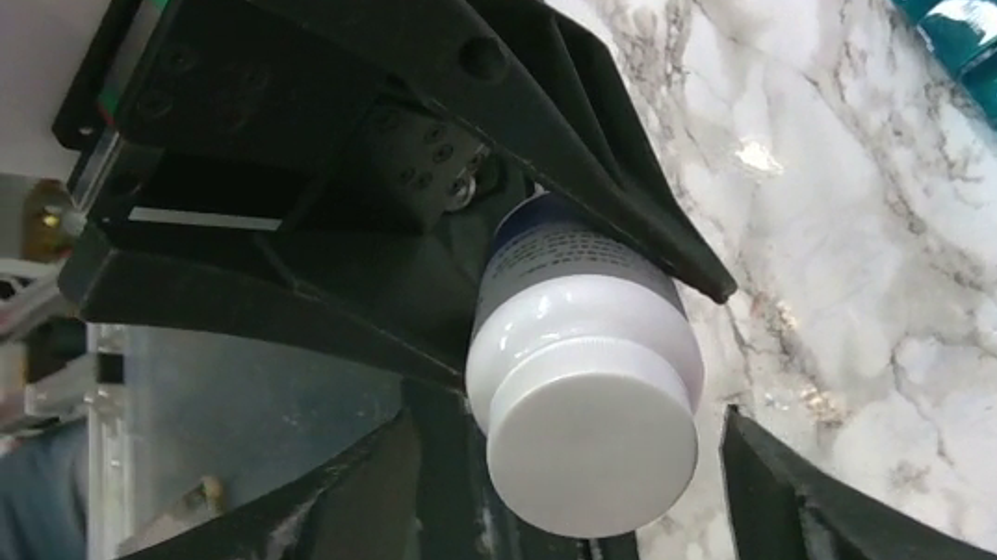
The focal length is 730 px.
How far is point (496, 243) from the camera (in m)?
0.185
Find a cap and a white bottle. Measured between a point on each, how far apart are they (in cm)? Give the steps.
Cap: pixel (591, 432), depth ≈ 13.0 cm
White bottle: pixel (583, 364), depth ≈ 12.6 cm
Gap in the image plane ≈ 1.2 cm
Depth gap = 13.0 - 12.6 = 0.4 cm
Distance = √(gap in the image plane² + depth gap²) = √(1.2² + 0.4²) = 1.3 cm
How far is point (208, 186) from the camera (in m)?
0.158
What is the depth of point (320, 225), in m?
0.185
